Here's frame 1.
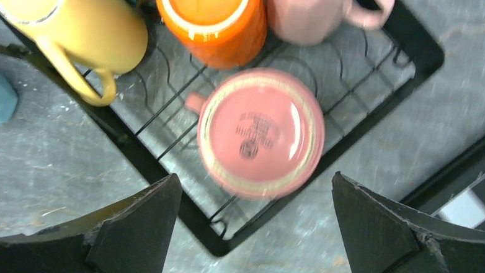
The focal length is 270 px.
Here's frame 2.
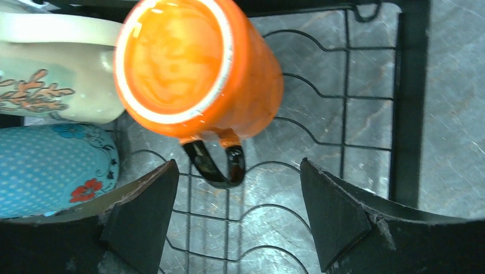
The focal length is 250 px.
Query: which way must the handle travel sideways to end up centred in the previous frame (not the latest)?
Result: right
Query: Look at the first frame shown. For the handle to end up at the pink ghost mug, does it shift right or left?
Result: right
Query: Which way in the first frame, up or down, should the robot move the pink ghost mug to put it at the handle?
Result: up
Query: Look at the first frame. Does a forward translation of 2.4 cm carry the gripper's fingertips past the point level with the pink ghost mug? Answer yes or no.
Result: no
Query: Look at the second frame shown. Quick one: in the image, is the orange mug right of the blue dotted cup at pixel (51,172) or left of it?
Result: right
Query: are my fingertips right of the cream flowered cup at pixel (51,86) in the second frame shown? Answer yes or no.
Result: yes
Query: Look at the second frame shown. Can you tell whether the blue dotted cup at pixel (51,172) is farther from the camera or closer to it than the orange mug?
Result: farther
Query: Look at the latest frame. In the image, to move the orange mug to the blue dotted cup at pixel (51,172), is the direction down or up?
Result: down
